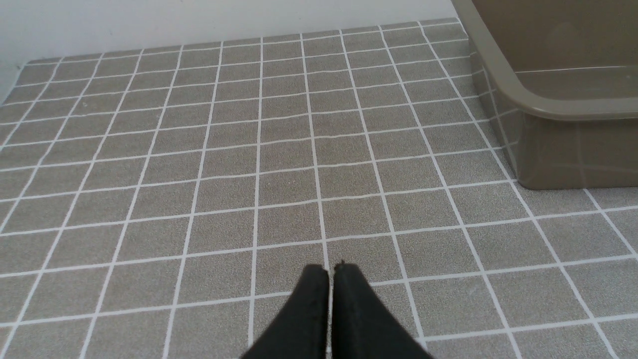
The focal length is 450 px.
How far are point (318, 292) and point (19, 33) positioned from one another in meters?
0.579

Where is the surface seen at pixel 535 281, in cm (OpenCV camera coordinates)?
(13.0, 5.9, 27.5)

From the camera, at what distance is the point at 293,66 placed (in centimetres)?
48.8

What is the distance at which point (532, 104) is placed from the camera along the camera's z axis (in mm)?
257

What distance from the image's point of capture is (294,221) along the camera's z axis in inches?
12.63

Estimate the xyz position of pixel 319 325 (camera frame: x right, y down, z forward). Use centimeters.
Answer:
(0.0, 2.7, 8.5)

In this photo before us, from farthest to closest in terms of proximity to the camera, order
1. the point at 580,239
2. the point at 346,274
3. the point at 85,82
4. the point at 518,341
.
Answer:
the point at 85,82
the point at 580,239
the point at 518,341
the point at 346,274

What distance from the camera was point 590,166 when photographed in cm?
30.1

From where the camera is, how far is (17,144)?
1.345 feet

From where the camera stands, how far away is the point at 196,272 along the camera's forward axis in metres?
0.293

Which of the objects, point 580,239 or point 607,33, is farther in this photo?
point 607,33

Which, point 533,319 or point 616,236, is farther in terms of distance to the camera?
point 616,236

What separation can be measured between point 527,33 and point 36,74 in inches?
20.40

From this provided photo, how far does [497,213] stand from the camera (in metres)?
0.317

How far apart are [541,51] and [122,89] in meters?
0.419

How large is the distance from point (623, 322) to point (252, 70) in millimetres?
394

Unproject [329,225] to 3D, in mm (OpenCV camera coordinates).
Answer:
(6, 28, 317)

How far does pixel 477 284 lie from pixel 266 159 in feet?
0.625

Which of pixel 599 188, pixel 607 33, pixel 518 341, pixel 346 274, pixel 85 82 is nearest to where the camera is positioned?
pixel 346 274

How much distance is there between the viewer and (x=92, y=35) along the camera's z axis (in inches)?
20.75

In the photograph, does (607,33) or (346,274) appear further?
(607,33)

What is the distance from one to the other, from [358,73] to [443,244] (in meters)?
0.237

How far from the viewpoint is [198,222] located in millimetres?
326
